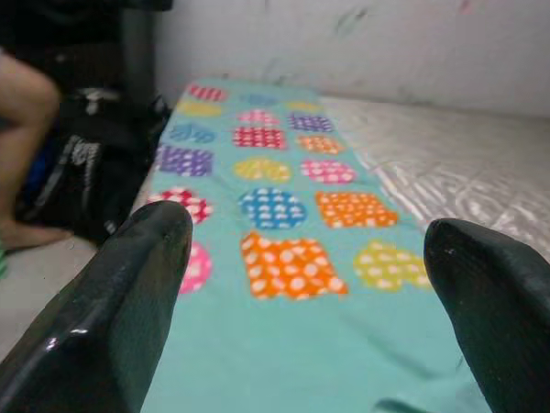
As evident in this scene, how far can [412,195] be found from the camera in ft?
2.517

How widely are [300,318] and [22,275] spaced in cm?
85.1

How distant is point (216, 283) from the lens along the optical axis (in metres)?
0.467

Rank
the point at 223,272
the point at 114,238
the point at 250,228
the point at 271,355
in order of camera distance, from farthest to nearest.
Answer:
the point at 250,228
the point at 223,272
the point at 271,355
the point at 114,238

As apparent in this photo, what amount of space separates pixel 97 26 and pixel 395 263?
919 millimetres

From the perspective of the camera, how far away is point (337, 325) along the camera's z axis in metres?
0.428

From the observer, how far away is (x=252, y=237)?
56.4 cm

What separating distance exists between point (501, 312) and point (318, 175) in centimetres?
72.5

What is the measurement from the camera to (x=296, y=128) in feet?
3.363

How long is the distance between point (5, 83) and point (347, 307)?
0.863 meters

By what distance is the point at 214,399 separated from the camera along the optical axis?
335mm

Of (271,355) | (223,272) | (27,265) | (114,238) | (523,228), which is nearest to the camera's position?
(114,238)

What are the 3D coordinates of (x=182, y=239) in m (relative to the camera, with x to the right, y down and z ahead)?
(-0.023, 0.008, 0.094)

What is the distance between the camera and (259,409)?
33.1cm

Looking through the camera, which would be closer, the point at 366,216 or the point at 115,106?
the point at 366,216

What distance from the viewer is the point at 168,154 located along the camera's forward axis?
775mm

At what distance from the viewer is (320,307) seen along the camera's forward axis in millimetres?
451

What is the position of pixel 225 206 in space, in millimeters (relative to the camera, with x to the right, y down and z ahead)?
(-84, 1, 633)

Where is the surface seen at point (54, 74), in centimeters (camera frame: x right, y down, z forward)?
(-58.8, -35.2, 100.0)

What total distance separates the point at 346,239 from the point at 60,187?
0.857m

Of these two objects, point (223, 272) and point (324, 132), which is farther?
point (324, 132)

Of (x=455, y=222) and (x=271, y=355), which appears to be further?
(x=271, y=355)

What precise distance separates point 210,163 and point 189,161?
0.043 meters
